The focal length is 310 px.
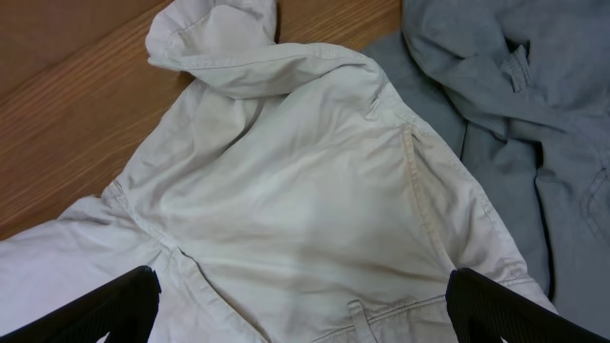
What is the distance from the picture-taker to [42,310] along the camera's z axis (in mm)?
333

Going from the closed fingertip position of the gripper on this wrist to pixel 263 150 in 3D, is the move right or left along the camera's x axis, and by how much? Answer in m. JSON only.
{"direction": "left", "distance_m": 0.038}

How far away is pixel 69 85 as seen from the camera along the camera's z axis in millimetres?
385

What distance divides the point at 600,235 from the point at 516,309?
30.3 centimetres

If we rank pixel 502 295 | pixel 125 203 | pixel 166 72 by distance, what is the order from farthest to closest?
pixel 166 72 > pixel 125 203 > pixel 502 295

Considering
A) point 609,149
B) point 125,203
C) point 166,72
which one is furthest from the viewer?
point 166,72

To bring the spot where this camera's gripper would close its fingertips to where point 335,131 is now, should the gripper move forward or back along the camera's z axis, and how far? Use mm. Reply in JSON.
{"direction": "forward", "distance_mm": 209}

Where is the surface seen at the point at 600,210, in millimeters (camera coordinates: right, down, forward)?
(268, 36, 275)

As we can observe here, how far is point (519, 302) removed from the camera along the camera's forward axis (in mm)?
69

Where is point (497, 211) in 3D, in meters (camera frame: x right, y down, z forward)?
(0.178, 0.037, 0.280)

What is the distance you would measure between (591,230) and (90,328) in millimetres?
369

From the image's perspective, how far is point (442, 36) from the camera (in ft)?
0.95

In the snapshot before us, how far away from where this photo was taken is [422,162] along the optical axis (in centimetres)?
28.3

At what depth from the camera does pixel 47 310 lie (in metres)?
0.33

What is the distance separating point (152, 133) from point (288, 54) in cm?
17.6

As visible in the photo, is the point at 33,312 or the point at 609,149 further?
the point at 33,312

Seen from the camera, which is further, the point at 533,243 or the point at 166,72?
the point at 166,72

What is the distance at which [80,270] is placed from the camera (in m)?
0.33

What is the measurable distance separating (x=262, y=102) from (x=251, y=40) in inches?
2.50

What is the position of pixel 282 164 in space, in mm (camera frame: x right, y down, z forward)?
(-19, -6, 306)

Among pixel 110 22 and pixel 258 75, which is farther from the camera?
pixel 110 22

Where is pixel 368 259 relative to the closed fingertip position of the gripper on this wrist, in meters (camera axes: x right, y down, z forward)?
(0.061, 0.047, 0.189)

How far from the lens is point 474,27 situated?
0.29 metres

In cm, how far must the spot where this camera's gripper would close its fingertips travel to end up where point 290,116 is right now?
22.5

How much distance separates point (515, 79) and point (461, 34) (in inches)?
2.52

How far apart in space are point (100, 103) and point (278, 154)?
9.57 inches

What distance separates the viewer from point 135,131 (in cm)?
36.3
